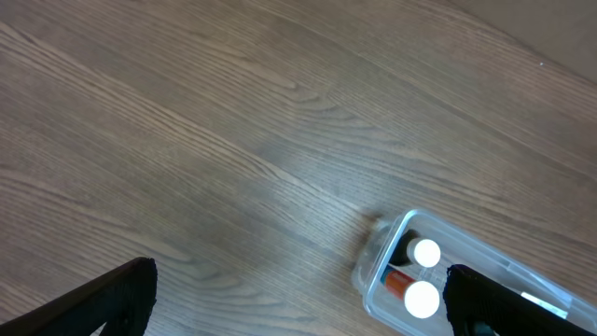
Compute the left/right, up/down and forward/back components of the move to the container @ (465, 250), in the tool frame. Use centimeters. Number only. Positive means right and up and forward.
+24.5, -23.3, +27.7
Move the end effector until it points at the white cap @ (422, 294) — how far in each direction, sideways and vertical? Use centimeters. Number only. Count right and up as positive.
+12.0, -16.6
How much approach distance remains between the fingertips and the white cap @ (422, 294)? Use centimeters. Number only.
13.9
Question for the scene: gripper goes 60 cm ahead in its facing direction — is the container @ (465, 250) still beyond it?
No
